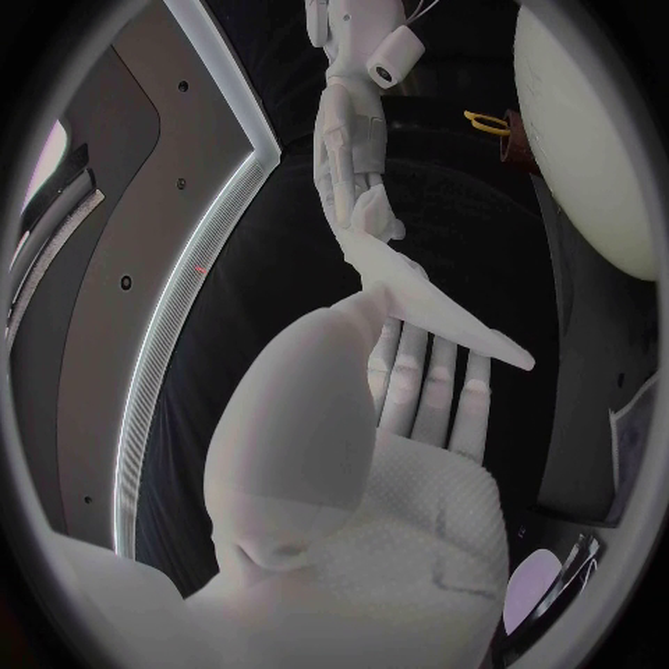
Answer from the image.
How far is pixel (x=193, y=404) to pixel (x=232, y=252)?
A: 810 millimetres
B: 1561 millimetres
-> A
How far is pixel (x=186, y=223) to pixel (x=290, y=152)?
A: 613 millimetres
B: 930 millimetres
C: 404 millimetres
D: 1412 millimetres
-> B
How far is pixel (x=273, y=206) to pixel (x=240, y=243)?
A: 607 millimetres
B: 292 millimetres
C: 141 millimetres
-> B
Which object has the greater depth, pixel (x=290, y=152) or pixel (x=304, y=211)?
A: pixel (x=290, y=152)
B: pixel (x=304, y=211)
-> A
